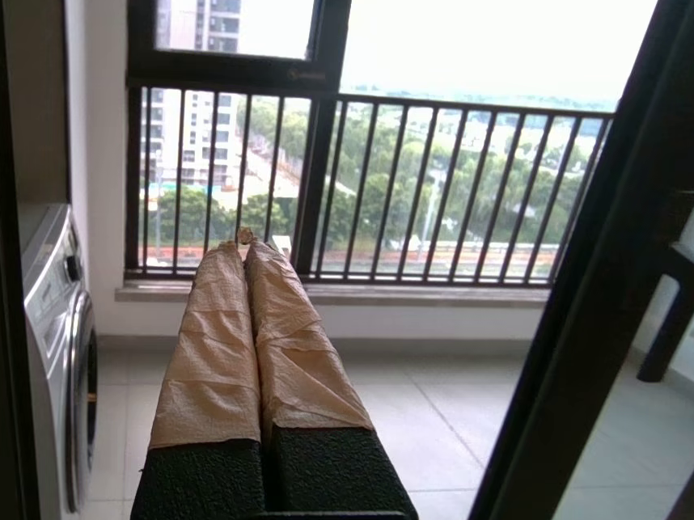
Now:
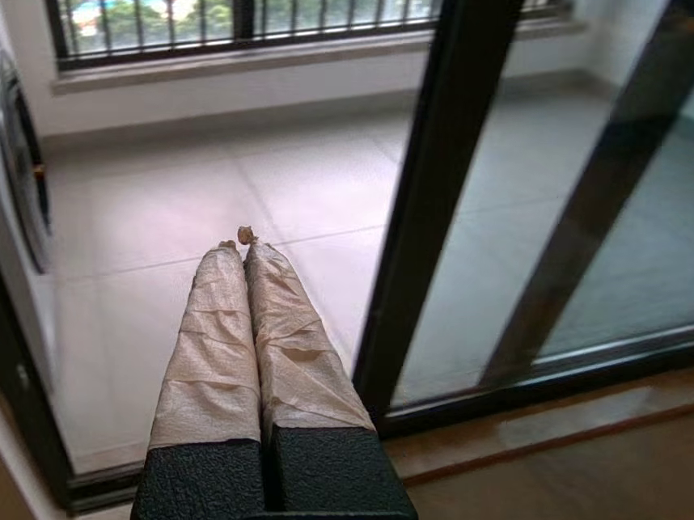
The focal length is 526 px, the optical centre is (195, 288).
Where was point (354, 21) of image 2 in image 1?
[404, 271]
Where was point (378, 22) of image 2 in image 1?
[427, 275]
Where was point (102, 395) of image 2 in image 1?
out of view
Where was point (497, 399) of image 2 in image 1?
out of view
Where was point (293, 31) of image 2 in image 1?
[346, 273]
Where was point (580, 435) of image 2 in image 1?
out of view
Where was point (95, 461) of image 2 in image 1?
out of view
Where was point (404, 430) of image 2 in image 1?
out of view
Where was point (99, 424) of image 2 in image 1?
out of view
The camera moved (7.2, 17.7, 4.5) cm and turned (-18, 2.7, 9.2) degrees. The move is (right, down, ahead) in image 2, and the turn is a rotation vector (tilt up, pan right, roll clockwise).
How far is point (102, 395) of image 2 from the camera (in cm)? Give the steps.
In image 1: out of view, so can't triangulate
Estimated depth ≈ 121.6 cm
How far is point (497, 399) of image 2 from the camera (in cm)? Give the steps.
In image 1: out of view, so can't triangulate
Estimated depth ≈ 107.8 cm
